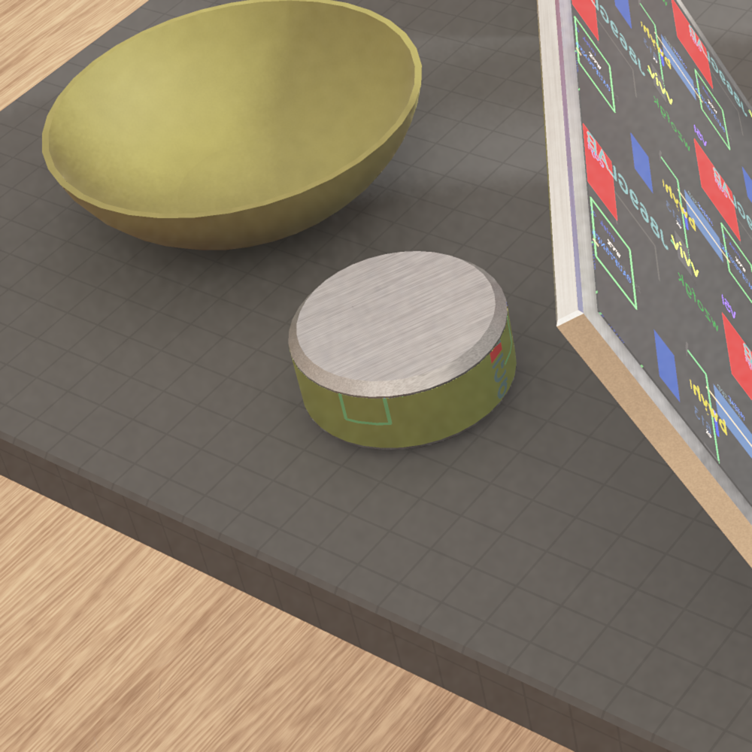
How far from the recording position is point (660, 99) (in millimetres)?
681

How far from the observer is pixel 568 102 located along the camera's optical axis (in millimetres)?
579

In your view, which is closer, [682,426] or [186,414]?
[682,426]

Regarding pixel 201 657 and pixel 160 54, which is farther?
pixel 201 657

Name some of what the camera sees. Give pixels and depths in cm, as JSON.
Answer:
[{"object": "bowl", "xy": [235, 122], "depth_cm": 92.7}]

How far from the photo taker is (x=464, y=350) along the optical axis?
729 millimetres

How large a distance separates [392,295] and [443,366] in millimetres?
49

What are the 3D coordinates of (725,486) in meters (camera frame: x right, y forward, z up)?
(0.097, 0.547, -0.031)

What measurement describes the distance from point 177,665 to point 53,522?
24.4 cm

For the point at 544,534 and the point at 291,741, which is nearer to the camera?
the point at 544,534

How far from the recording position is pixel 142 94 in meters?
0.921

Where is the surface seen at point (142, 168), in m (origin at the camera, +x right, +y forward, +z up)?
(-0.107, 0.905, 0.095)

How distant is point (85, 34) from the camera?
2609 mm

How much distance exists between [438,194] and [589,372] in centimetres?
14.3

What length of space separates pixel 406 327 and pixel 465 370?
0.108 feet

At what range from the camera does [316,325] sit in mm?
755

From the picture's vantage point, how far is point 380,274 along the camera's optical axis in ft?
2.534

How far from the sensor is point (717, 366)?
1.944 feet
